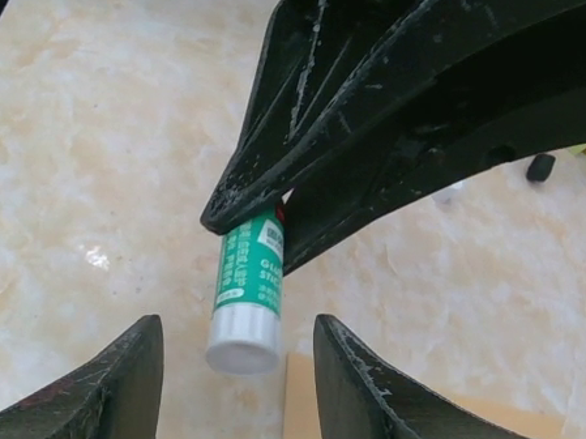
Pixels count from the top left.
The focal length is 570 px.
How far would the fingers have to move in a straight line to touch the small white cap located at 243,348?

0.6 cm.

